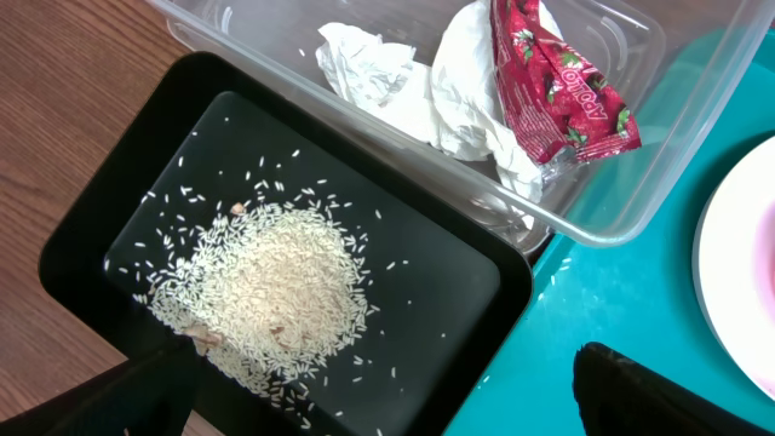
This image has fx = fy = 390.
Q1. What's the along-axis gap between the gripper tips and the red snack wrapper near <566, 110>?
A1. approximately 14.3 cm

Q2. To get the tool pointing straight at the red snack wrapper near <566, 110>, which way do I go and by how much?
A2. 9.5 cm right, then 3.2 cm up

